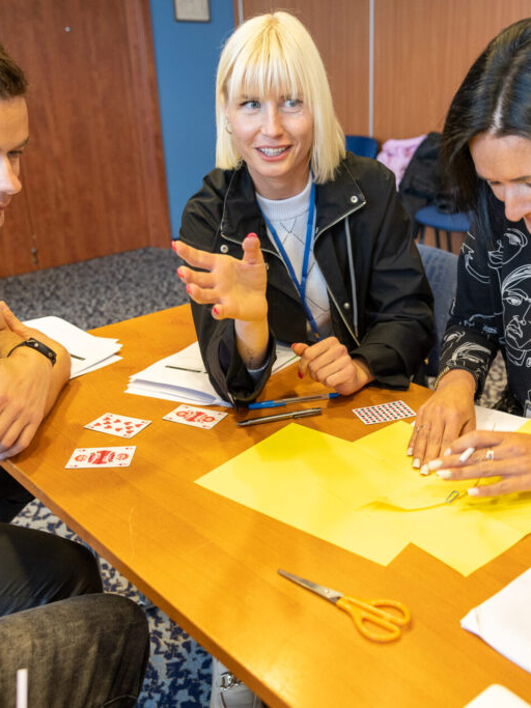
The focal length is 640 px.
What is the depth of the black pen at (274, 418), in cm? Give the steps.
Edges: (237, 425), (322, 410)
True size parallel to the image plane ≈ 18.0 cm
Size in the image = √((322 - 237)² + (425 - 410)²) = 86 px
Distance = focal length × true size / size in the image = 640 × 18.0 / 86 = 134.0 cm
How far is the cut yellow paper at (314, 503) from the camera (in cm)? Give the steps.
Edges: (223, 463), (408, 544)
True size parallel to the image plane ≈ 35.1 cm
Size in the image = √((408 - 223)² + (544 - 463)²) = 202 px
Distance = focal length × true size / size in the image = 640 × 35.1 / 202 = 111.2 cm
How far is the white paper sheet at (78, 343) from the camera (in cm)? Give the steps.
Edges: (22, 322), (116, 358)
True size parallel to the image plane ≈ 27.2 cm
Size in the image = √((116 - 22)² + (358 - 322)²) = 101 px
Distance = focal length × true size / size in the image = 640 × 27.2 / 101 = 172.4 cm
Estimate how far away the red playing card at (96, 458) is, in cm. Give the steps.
Edges: (67, 460), (133, 457)
True size parallel to the image plane ≈ 12.6 cm
Size in the image = √((133 - 67)² + (460 - 457)²) = 66 px
Distance = focal length × true size / size in the image = 640 × 12.6 / 66 = 122.2 cm
